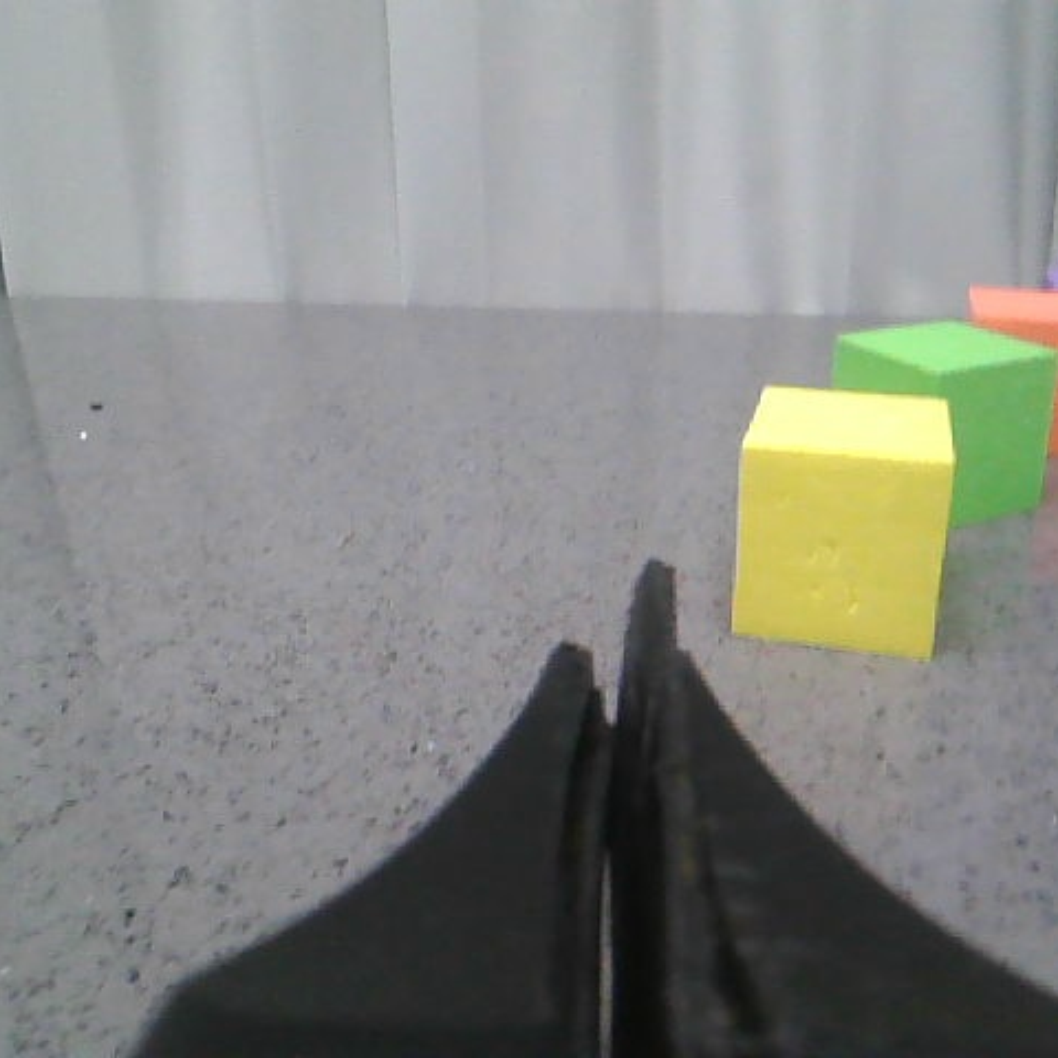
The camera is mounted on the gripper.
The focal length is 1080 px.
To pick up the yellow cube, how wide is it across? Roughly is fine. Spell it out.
Six centimetres.
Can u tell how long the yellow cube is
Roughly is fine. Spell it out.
Eight centimetres.
